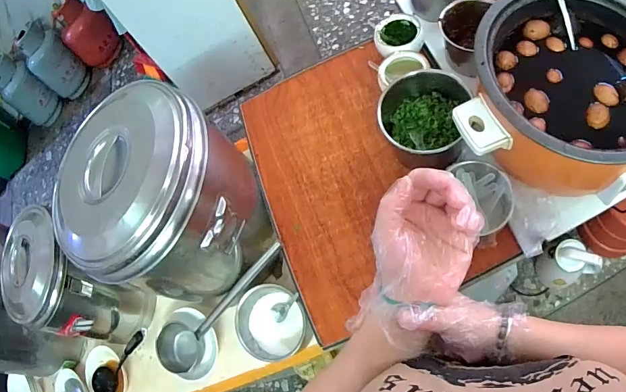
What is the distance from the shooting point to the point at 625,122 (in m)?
0.522

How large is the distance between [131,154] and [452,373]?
598 mm

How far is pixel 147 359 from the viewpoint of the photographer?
3.310 feet

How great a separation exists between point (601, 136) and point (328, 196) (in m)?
0.527

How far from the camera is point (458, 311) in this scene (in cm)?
33.1

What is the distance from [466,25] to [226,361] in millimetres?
932

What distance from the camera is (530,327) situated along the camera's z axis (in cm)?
32.8

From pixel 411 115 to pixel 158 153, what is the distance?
0.483 m

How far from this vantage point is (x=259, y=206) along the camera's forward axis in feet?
2.916

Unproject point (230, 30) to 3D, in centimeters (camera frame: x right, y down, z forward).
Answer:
(-38.1, -66.9, 162.8)

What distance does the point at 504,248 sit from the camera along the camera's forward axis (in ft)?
2.244

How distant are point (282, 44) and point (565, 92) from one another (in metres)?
1.381

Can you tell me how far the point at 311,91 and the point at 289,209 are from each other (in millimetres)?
282

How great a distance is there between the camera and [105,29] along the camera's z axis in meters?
2.209

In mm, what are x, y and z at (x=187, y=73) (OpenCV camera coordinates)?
(-590, -523, 1750)

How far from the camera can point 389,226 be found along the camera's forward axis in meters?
0.329

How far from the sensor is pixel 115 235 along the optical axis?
65.1 cm

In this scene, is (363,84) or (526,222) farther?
(363,84)

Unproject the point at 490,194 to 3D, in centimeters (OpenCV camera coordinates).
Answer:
(30.6, -0.3, 67.5)
